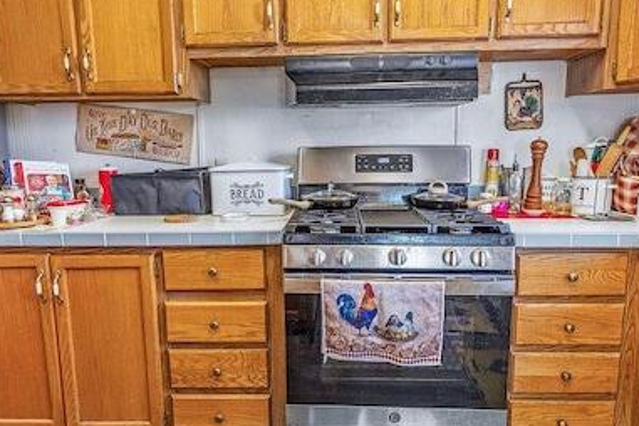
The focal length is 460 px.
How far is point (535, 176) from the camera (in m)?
1.933
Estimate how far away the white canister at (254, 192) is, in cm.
202.0
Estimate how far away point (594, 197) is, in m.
1.829
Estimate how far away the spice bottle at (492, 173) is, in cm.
212.9
